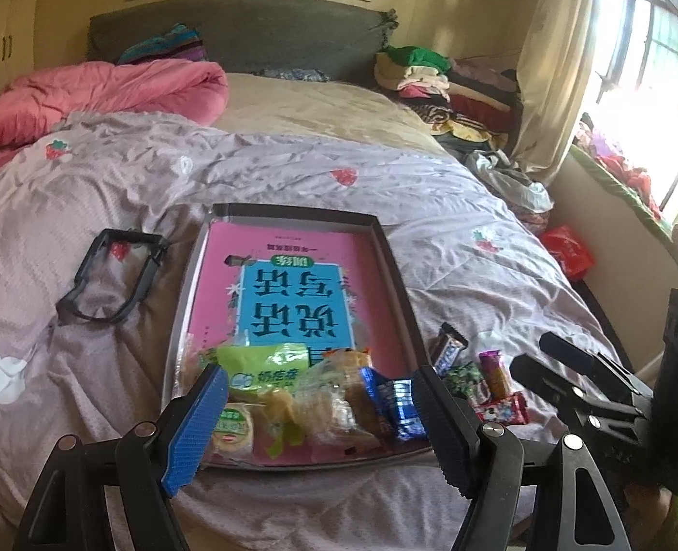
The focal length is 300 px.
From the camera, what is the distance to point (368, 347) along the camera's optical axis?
29.2 centimetres

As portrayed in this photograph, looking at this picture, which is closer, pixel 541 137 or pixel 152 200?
pixel 152 200

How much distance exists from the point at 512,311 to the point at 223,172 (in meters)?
0.51

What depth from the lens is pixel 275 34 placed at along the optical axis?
1438mm

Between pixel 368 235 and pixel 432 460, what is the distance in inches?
11.55

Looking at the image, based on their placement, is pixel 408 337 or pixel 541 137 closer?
pixel 408 337

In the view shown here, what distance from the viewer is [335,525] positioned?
0.17 m

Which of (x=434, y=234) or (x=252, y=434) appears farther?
(x=434, y=234)

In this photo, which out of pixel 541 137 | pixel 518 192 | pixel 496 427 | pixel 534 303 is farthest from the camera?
pixel 541 137

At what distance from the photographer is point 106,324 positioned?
23.8 centimetres

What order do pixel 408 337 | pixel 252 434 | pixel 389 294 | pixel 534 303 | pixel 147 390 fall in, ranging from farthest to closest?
pixel 534 303 → pixel 389 294 → pixel 408 337 → pixel 147 390 → pixel 252 434

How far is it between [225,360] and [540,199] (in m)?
1.58

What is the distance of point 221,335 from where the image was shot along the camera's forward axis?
0.864 ft

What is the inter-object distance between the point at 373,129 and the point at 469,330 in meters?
0.80

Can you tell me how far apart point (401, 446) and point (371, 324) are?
140 mm

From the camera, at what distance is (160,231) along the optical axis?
341 millimetres

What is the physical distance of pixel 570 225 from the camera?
1376 millimetres

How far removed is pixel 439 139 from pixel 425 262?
1.46m

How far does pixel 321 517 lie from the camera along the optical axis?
0.575 ft

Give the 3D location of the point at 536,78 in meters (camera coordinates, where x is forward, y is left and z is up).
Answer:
(1.279, -1.279, 1.271)

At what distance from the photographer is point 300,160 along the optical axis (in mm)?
571

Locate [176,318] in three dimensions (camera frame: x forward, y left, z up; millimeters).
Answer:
(235, 143, -37)

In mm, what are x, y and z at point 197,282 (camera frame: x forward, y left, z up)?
(298, 152, -7)
